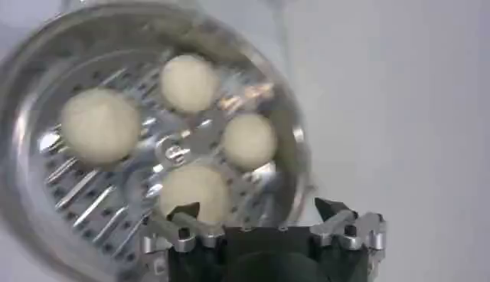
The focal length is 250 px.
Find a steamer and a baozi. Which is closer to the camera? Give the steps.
Steamer: at (46, 92), depth ~ 25.5 cm
Baozi: at (249, 140), depth ~ 32.7 cm
Depths: 25.5 < 32.7
Closer to the camera: steamer
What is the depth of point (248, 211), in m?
0.324
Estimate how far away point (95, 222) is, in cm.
24.1
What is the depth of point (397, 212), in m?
0.413
